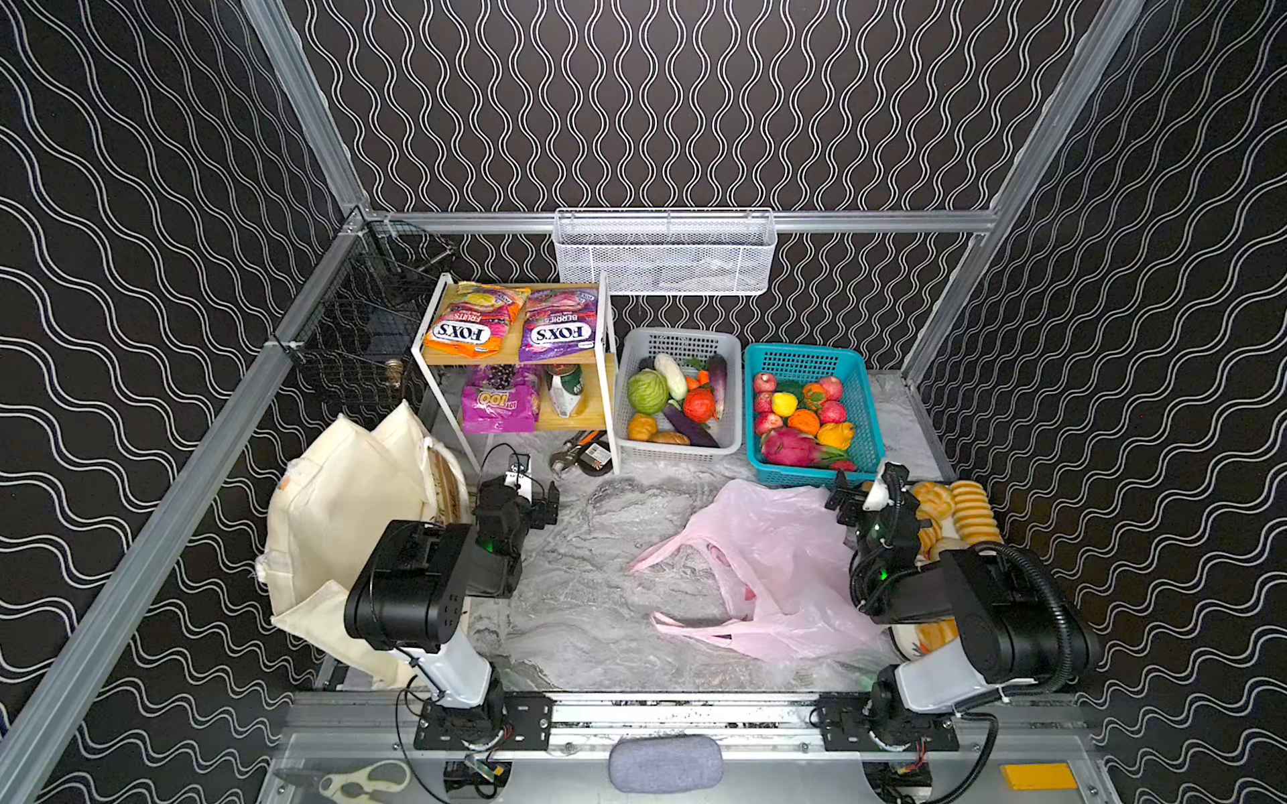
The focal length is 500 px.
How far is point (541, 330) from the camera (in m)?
0.79
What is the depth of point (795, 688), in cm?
79.5
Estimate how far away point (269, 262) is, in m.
0.73
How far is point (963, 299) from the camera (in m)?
1.06
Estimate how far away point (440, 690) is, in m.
0.59
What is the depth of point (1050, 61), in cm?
76.7
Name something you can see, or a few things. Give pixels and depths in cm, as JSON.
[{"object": "purple Fox's candy bag", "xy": [556, 321], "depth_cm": 79.6}, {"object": "grey foam pad", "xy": [659, 763], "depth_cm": 70.2}, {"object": "white handled scissors", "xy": [391, 776], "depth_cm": 71.4}, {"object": "orange Fox's candy bag", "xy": [474, 323], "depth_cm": 79.4}]
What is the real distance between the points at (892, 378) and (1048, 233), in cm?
44.6
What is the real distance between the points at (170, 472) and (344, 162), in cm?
58.3
